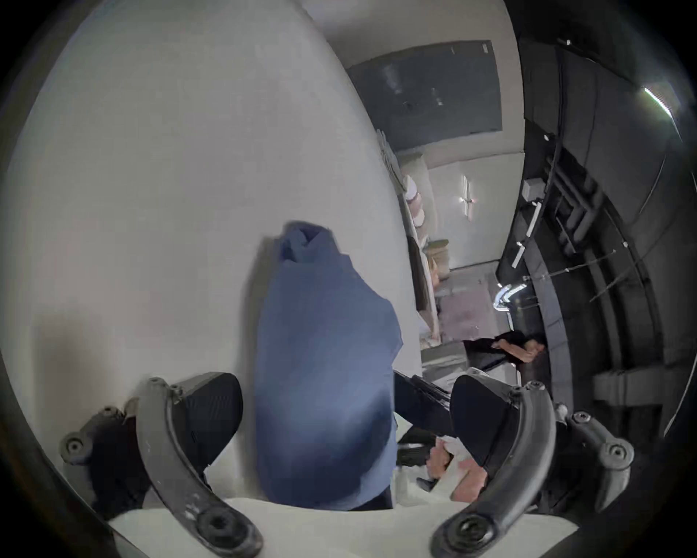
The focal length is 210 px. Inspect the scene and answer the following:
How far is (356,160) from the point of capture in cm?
40.2

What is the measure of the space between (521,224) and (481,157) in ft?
6.782

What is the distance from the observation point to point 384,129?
7.700 ft

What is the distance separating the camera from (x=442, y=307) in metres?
7.122

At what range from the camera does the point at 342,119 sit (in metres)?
0.373

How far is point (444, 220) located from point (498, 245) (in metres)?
2.040

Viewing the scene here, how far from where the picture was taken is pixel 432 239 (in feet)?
14.574

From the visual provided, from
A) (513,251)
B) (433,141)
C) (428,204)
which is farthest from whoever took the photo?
(513,251)

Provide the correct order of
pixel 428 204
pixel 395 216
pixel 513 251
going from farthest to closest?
pixel 513 251 > pixel 428 204 > pixel 395 216

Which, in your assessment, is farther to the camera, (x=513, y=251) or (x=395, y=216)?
(x=513, y=251)

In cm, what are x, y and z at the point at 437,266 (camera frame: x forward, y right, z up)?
(513.9, 233.2, 31.8)

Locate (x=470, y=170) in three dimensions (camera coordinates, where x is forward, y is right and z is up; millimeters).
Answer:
(2750, 2009, 1797)

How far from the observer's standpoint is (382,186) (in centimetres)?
68.7

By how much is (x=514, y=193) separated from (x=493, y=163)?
0.993 meters

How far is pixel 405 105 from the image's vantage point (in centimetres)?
199.9

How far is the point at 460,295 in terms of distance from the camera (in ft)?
21.822

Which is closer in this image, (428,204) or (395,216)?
(395,216)

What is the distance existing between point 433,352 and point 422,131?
9.235ft

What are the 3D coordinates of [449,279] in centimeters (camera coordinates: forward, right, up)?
(600.3, 316.0, 0.0)

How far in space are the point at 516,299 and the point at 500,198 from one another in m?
2.162

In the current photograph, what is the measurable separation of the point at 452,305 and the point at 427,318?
5180 millimetres

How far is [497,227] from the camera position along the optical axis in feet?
12.814

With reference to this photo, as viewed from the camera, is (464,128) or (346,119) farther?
(464,128)
